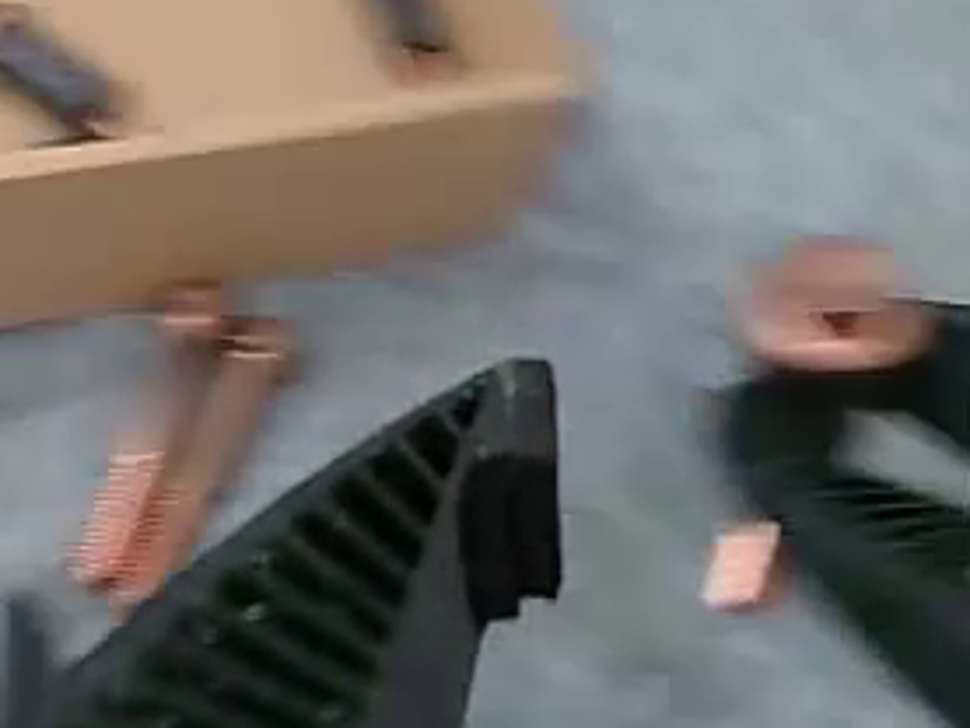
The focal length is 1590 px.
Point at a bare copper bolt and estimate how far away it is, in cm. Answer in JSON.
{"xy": [190, 323], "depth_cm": 37.6}
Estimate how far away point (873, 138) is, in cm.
47.5
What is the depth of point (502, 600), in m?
0.122
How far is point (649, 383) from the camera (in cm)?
40.4
